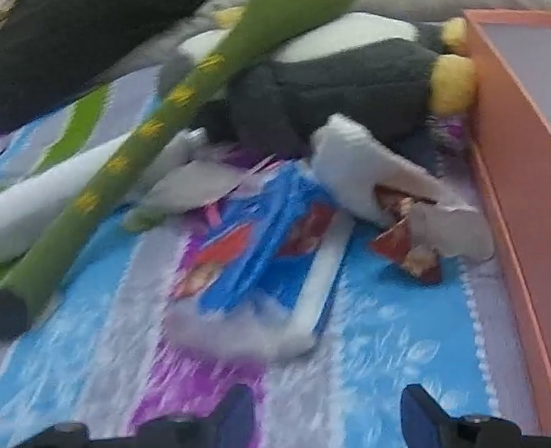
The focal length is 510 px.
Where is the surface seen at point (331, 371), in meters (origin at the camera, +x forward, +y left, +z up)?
(0.268, -0.029, -0.079)

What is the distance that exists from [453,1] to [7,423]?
2.194 feet

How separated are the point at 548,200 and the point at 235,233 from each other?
0.676ft

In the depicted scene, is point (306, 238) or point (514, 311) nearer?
point (514, 311)

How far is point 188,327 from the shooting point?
285mm

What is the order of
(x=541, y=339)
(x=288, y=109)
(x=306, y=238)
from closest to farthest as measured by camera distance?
(x=541, y=339), (x=306, y=238), (x=288, y=109)

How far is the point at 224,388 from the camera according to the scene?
276 mm

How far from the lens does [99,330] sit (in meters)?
0.326

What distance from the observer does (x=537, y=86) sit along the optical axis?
1.354 ft

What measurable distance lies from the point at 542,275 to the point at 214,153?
0.326 metres

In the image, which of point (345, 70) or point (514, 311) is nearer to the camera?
point (514, 311)

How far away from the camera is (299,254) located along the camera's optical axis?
1.112 feet

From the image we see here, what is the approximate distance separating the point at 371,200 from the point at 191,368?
0.161 meters

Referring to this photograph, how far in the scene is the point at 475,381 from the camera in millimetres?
243

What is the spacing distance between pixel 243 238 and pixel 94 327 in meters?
0.119

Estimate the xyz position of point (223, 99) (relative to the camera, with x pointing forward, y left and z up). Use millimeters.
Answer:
(441, 47, 109)

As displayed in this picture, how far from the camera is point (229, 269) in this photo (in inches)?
11.65

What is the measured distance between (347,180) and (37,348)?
240 mm

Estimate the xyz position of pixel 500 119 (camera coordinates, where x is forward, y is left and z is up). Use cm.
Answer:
(29.7, -14.0, 6.8)

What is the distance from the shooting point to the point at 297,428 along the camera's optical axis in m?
0.242

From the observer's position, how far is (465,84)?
0.350m

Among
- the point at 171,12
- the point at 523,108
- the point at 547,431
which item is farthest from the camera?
the point at 171,12

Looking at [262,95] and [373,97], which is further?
[262,95]
